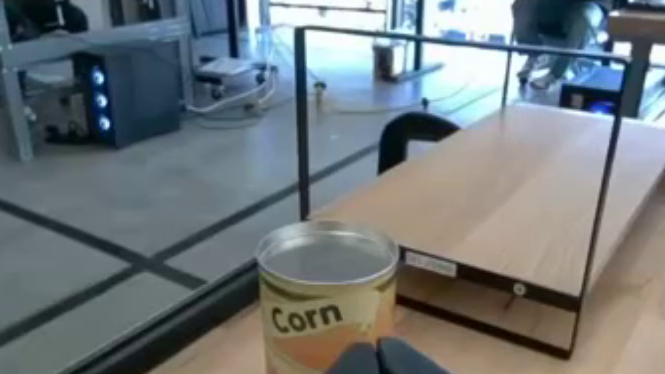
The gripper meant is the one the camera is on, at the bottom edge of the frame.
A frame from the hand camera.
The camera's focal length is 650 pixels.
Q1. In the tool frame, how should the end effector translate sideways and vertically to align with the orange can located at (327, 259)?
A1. 0.004 m left / 0.057 m down

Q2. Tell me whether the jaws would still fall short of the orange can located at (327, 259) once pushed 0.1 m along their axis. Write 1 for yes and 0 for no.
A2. 1

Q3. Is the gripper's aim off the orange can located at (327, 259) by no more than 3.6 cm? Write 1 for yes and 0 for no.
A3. 0

